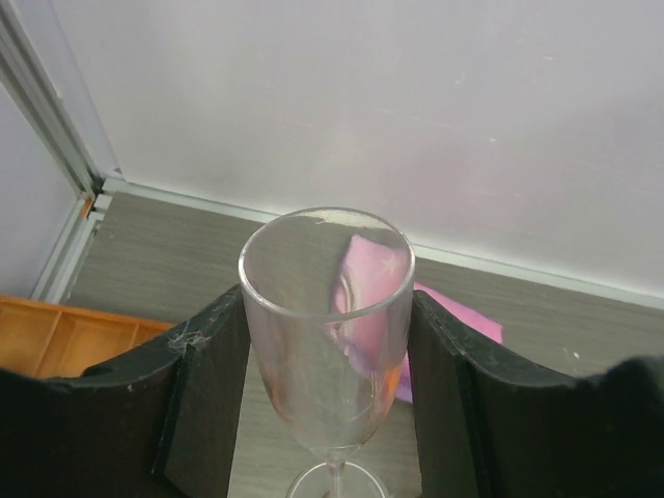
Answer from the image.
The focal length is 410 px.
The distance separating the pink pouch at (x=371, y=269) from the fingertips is 2.0 cm.
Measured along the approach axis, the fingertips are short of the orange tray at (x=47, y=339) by 11.8 cm.
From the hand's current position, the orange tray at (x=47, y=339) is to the left.
